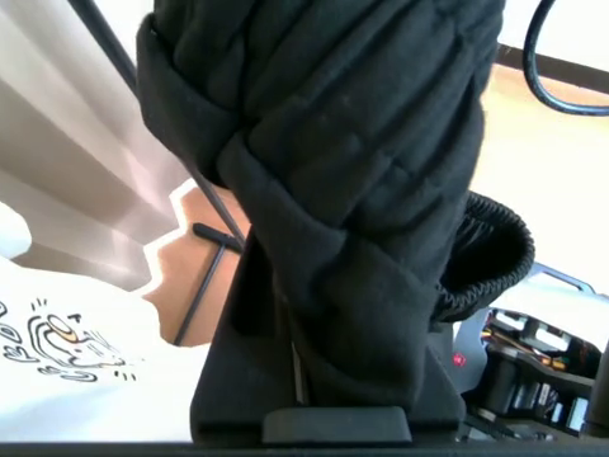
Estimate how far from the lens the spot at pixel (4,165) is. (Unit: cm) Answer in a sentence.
The spot at pixel (4,165) has a depth from the camera of 67.6 cm.
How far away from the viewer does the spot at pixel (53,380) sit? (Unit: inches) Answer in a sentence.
In this image, the depth of the spot at pixel (53,380) is roughly 17.8 in.
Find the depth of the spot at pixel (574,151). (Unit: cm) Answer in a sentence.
The camera is separated from the spot at pixel (574,151) by 138.5 cm.
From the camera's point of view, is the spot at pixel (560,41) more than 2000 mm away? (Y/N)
N
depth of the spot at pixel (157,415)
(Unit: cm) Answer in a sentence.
From where the picture was taken, the spot at pixel (157,415) is about 59.7 cm away.
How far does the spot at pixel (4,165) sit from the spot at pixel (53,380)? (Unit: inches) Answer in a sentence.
The segment joining the spot at pixel (53,380) and the spot at pixel (4,165) has a length of 16.9 in.
